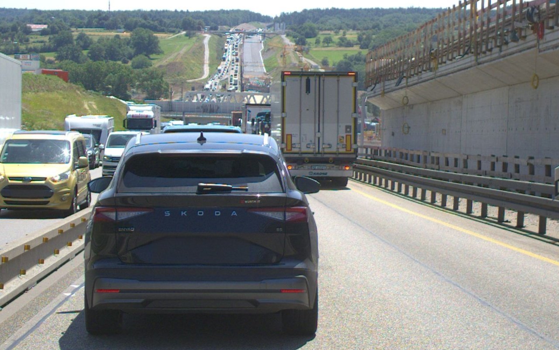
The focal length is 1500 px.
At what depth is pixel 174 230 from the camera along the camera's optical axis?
1066 centimetres

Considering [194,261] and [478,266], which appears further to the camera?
[478,266]

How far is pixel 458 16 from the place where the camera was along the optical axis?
5693 cm

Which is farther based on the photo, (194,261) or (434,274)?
(434,274)

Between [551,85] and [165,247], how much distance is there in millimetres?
30520

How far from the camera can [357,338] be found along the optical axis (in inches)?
460

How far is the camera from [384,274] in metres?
17.7

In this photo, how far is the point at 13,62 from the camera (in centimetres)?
4107

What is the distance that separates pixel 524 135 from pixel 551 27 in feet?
32.2

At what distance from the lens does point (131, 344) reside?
11293 mm

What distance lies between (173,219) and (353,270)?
306 inches

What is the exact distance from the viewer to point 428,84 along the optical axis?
6696 cm

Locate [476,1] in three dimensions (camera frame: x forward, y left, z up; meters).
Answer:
(51.49, -6.78, 5.92)

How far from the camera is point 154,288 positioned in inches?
418

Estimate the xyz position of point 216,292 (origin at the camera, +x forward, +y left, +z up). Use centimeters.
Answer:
(1061, 45, -82)

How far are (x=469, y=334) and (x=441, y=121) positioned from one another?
58.3 meters

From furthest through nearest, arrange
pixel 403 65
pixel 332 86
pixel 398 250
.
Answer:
pixel 403 65, pixel 332 86, pixel 398 250

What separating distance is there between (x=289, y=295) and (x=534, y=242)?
13.7m

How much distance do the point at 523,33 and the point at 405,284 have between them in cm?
2869

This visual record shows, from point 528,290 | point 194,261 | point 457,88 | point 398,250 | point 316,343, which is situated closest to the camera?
point 194,261

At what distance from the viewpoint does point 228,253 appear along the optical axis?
10792mm

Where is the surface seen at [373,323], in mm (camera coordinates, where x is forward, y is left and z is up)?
(12827, -800, -1255)

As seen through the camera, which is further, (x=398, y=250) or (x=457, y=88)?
(x=457, y=88)
